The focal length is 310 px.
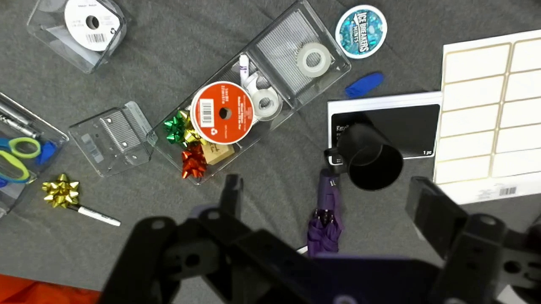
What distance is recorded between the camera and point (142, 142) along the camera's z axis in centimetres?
57.9

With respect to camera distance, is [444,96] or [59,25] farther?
[444,96]

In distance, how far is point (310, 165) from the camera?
61.2 cm

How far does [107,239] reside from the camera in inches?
27.19

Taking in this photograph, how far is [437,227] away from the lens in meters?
0.134

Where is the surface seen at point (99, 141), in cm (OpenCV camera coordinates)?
(-30.4, -2.2, 55.0)

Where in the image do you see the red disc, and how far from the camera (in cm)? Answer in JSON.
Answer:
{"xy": [219, 128], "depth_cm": 49.2}

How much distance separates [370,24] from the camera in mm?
484

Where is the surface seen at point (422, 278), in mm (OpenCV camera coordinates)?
(43, 36, 88)

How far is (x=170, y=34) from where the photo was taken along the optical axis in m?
0.502

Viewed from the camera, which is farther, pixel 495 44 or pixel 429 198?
pixel 495 44

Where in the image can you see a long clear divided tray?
[270, 122]

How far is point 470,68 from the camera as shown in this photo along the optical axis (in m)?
0.534

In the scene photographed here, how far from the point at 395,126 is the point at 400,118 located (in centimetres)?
1.8

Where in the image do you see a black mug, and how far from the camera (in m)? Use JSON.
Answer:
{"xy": [359, 147], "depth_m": 0.476}

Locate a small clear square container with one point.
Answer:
(101, 158)

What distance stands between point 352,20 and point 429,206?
41.6cm

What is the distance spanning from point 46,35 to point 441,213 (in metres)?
0.540

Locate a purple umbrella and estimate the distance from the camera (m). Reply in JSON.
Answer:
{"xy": [323, 236], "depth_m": 0.653}

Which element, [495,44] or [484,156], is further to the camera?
[484,156]

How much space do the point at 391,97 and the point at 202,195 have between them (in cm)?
41.0

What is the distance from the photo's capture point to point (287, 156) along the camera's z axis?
602mm
